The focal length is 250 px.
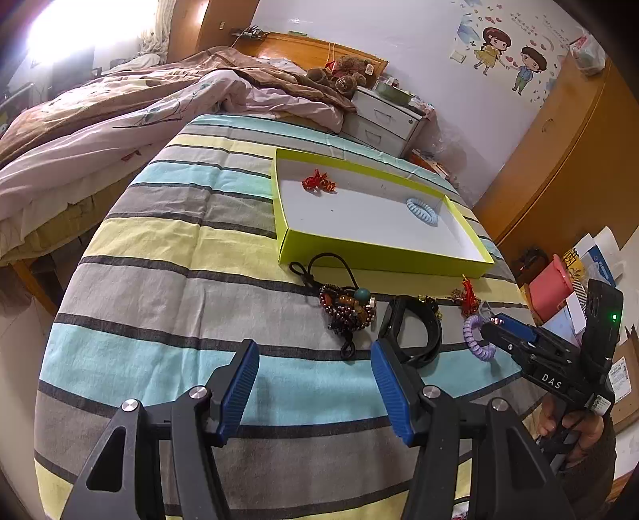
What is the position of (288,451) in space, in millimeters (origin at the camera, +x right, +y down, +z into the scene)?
(-15, 94, 111)

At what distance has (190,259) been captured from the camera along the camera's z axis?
0.163 meters

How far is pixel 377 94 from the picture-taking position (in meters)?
1.025

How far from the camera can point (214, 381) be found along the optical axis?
82mm

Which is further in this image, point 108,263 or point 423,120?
point 423,120

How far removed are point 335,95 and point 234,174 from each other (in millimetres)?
1247

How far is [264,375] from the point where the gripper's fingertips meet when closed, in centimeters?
3.8

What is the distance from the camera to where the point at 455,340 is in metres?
0.204

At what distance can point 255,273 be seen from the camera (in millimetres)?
178

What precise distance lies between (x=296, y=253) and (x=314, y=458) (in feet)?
0.462

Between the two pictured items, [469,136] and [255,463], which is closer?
[255,463]

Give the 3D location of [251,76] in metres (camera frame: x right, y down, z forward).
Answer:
(-0.264, -0.825, 0.715)

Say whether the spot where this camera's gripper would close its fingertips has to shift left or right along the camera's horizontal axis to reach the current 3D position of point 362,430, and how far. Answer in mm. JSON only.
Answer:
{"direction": "right", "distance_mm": 28}

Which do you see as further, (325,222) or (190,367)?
(325,222)

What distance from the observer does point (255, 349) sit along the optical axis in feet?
0.375

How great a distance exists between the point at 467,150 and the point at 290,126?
1.534m

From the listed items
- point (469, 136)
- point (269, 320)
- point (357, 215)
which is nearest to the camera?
point (269, 320)

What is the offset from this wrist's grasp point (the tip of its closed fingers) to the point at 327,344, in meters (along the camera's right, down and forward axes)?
(0.007, 0.009, 0.033)

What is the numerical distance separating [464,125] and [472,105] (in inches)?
6.72

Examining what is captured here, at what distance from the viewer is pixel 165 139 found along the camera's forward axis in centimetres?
47.9

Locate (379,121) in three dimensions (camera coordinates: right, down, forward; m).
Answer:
(0.341, -0.861, 1.108)

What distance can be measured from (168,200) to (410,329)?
9.62 inches

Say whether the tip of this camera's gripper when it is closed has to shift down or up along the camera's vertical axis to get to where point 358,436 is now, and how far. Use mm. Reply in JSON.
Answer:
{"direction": "down", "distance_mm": 61}

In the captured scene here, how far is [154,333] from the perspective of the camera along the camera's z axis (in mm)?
123

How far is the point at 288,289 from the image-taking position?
7.10 inches

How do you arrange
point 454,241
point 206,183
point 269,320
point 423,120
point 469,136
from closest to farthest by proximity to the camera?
point 269,320 < point 206,183 < point 454,241 < point 423,120 < point 469,136

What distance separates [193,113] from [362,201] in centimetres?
57.6
